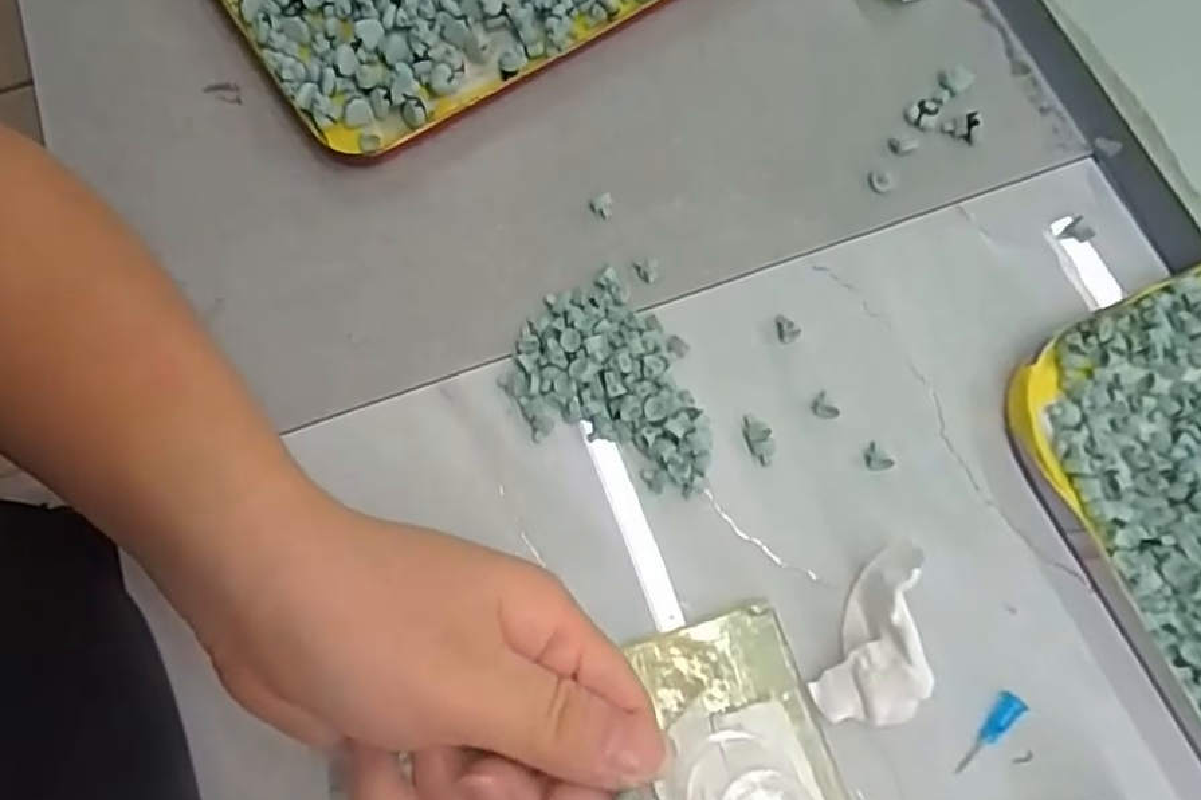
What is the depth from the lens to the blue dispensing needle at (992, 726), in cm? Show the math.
Opposite edges: (1020, 697), (957, 774)
Physical size parallel to the image plane ≈ 3.1 cm
Apparent size = √((1020 - 957)² + (774 - 697)²) = 99 px
Focal length ≈ 860 px
Distance from the camera = focal length · physical size / apparent size = 860 · 3.1 / 99 = 26.9 cm
